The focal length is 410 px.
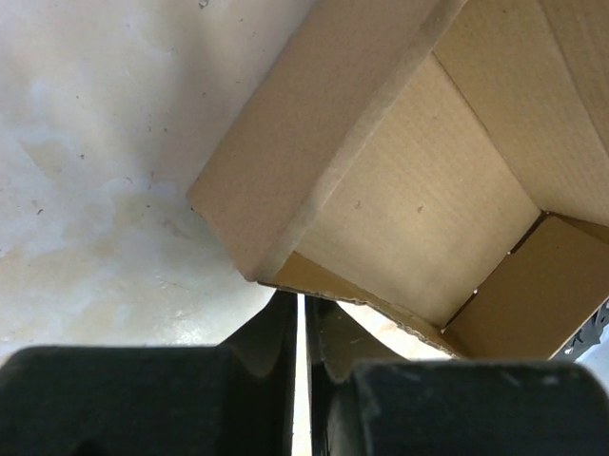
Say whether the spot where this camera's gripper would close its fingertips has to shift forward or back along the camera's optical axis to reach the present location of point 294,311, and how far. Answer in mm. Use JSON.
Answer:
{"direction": "back", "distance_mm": 40}

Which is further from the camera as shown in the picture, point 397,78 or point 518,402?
point 397,78

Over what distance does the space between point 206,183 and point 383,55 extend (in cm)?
6.1

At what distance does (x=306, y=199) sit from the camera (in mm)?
89

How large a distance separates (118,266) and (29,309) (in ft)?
0.087

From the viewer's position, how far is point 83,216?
4.49 inches

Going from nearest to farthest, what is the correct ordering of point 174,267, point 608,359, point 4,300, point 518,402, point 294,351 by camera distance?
point 518,402 → point 294,351 → point 4,300 → point 174,267 → point 608,359

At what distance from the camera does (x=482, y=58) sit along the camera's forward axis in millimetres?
128

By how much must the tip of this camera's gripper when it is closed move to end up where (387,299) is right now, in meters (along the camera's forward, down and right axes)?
(0.043, 0.014, 0.039)

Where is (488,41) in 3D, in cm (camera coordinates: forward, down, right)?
(11.9, -5.4, 5.4)

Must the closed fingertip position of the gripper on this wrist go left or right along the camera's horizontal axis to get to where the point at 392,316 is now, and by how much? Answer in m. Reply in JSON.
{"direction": "right", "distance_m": 0.036}

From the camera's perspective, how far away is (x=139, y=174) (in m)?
0.117

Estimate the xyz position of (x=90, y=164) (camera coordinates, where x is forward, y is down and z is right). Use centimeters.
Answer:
(10.9, -1.7, -5.7)

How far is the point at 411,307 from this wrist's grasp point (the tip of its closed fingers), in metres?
0.080

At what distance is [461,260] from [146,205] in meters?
0.155

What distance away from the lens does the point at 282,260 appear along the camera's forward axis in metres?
0.094

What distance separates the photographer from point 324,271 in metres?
0.154

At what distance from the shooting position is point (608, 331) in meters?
0.384

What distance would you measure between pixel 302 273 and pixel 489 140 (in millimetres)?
106

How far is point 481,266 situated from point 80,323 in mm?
188

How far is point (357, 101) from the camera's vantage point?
8.9 centimetres

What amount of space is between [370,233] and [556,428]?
0.453 ft

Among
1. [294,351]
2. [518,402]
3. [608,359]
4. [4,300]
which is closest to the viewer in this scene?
[518,402]

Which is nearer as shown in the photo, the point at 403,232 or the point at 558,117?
the point at 558,117

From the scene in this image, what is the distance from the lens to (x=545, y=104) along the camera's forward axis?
0.423 ft

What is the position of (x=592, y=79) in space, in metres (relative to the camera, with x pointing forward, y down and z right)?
(0.107, -0.039, 0.076)

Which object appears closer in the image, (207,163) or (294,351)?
(294,351)
